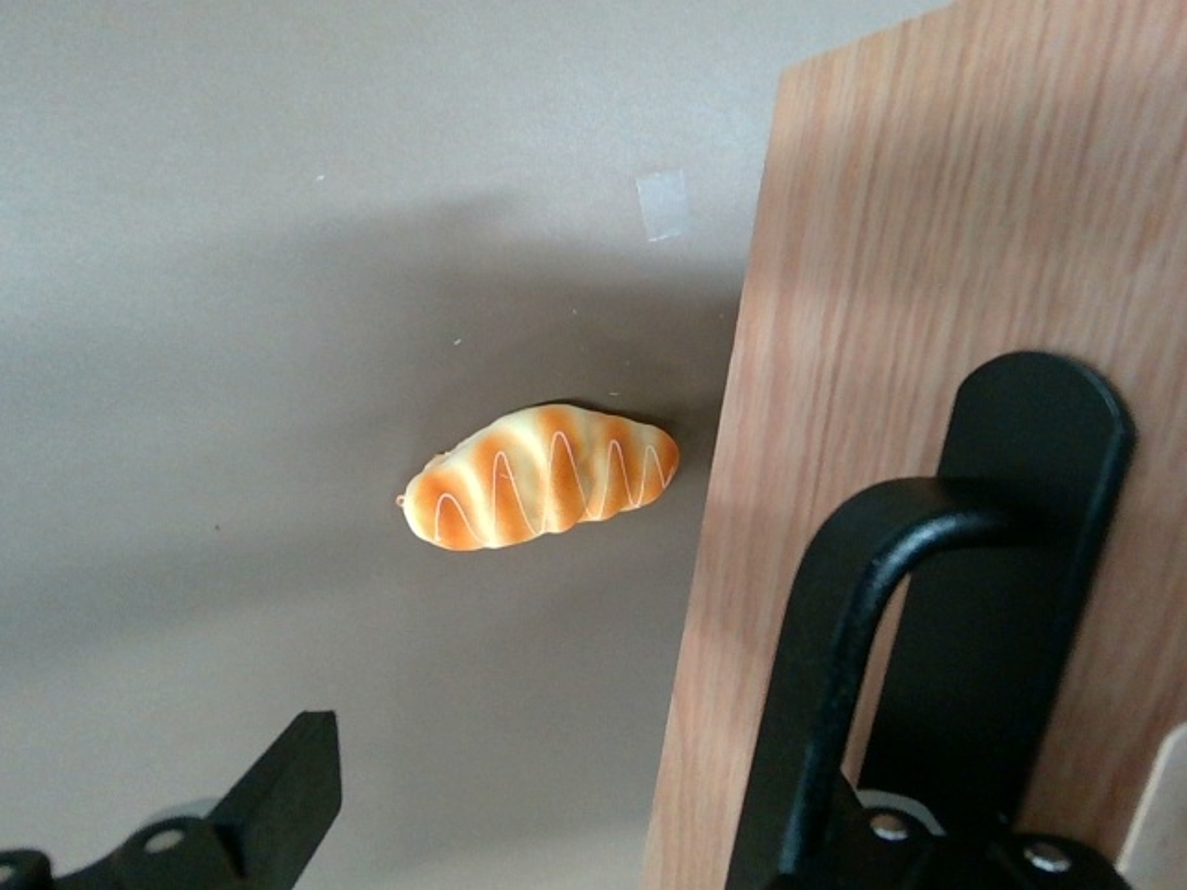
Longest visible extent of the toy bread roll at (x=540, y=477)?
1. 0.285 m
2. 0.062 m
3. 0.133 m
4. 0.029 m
3
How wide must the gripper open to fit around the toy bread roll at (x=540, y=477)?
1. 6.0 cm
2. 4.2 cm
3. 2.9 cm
1
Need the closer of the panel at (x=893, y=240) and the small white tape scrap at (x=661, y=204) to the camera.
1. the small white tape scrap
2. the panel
2
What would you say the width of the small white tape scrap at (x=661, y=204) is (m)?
0.025 m
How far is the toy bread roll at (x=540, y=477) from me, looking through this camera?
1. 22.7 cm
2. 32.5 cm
2
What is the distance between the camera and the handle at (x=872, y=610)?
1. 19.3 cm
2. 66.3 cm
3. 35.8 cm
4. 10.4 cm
4
